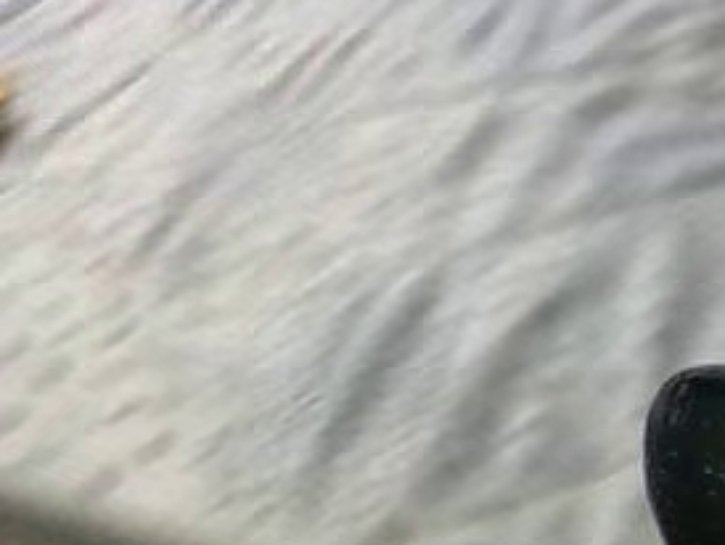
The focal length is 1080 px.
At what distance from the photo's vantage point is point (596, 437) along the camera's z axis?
0.284 m

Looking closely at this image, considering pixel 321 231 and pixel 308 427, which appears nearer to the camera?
pixel 308 427

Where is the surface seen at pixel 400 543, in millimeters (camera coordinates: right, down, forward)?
(9, 63, 248)

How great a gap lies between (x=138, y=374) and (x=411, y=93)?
0.203m

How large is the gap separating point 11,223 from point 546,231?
0.577 ft

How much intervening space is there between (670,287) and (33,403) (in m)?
0.197

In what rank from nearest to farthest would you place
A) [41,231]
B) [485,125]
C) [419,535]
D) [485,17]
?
1. [419,535]
2. [41,231]
3. [485,125]
4. [485,17]

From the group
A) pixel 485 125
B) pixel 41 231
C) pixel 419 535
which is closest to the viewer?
pixel 419 535

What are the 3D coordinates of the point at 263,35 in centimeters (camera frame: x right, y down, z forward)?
(-4.5, -10.5, 48.2)

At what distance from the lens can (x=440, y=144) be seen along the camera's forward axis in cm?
41.2

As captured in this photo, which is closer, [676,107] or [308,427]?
[308,427]

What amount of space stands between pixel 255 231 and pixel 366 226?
37mm

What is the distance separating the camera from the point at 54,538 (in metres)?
0.238

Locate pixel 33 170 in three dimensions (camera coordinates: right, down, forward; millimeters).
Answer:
(-116, -36, 371)

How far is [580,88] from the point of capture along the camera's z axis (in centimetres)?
46.2

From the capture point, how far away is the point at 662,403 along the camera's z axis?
0.102 m

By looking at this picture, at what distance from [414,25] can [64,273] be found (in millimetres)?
243

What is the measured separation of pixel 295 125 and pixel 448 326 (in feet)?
0.433

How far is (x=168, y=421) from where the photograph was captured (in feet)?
0.892

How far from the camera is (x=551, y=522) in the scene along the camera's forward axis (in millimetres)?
257

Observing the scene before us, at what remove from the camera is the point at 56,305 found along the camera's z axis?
308mm

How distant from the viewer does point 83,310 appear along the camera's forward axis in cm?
30.7
